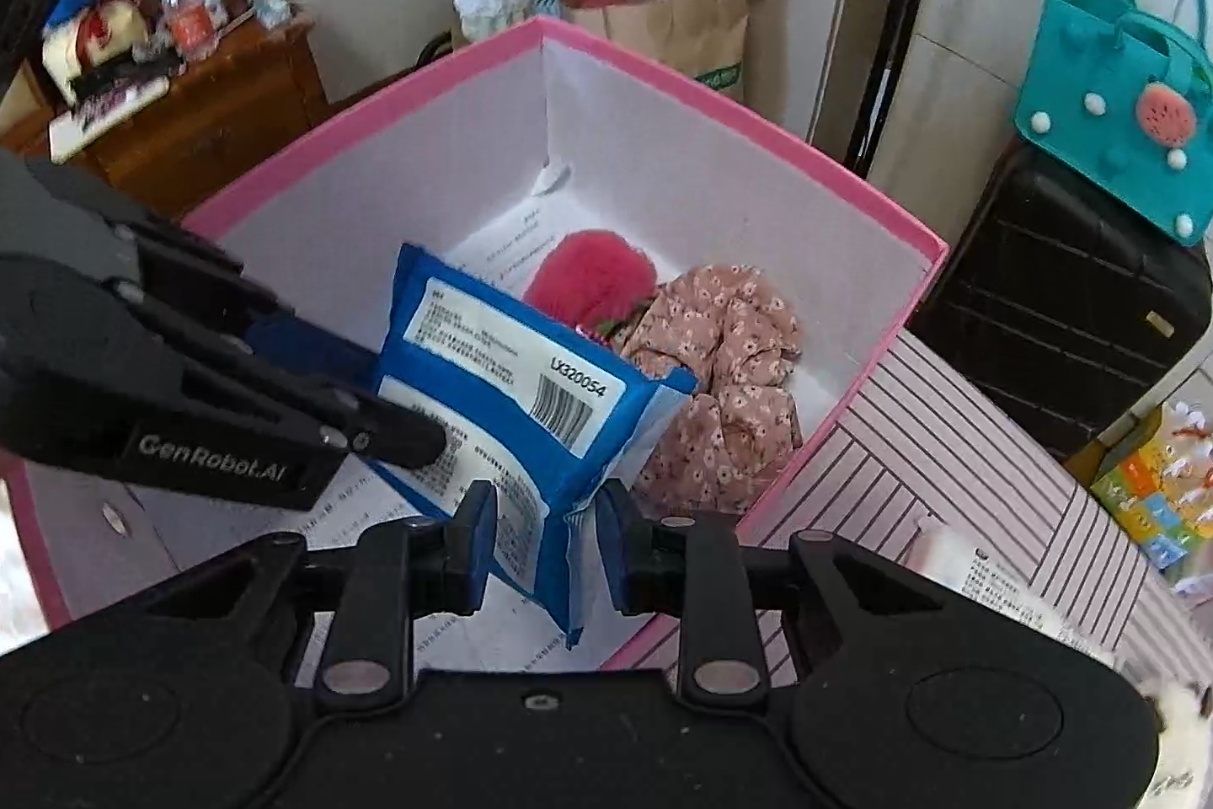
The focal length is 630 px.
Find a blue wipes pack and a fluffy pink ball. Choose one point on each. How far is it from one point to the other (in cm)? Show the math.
Blue wipes pack: pixel (515, 378), depth ≈ 17.9 cm
Fluffy pink ball: pixel (590, 277), depth ≈ 25.1 cm
Offset in the image plane ≈ 4.7 cm
Depth offset = 25.1 - 17.9 = 7.2 cm
Total distance = √(offset in the image plane² + depth offset²) = √(4.7² + 7.2²) = 8.6 cm
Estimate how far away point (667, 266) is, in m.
0.304
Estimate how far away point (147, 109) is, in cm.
75.1
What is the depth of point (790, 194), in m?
0.218
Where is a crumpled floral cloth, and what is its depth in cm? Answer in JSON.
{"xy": [717, 378], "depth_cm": 23.8}
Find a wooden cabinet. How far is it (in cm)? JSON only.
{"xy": [211, 125], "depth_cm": 84.5}
